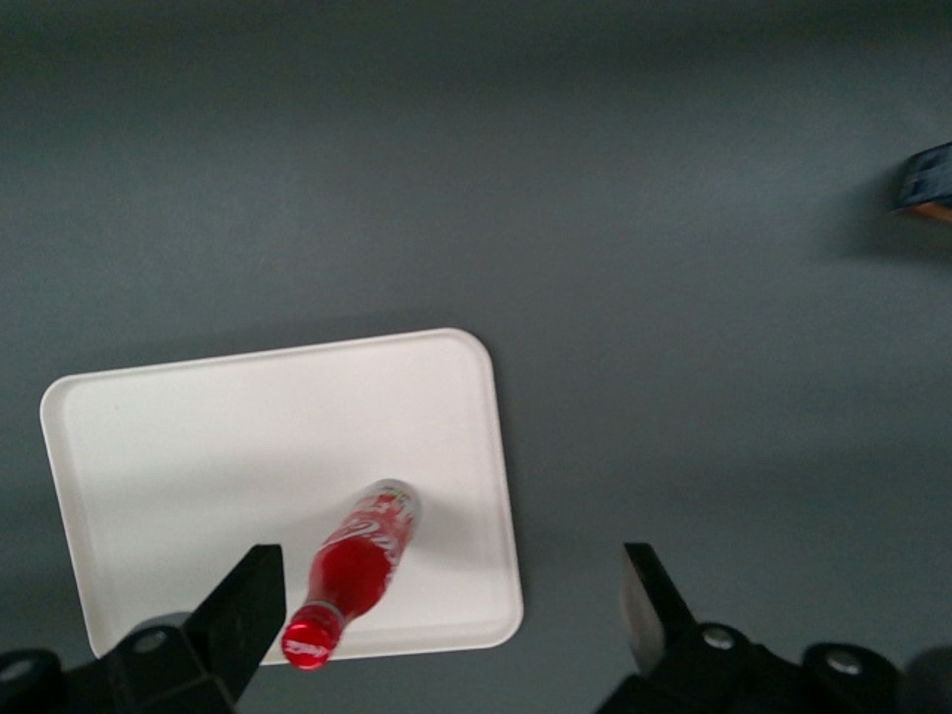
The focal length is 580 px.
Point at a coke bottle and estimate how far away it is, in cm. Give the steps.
Position in the image: (348, 573)
Edges: (314, 557), (384, 593)
Span in pixels = √((384 − 314)² + (593 − 557)²) = 79 px
Physical span ≈ 4.7 cm
Distance from the camera = focal length × physical span / span in pixels = 580 × 4.7 / 79 = 34.5 cm
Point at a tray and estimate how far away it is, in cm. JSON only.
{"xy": [179, 446], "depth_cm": 46.9}
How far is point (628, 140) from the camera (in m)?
0.43
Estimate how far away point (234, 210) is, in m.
0.45
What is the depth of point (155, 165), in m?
0.45
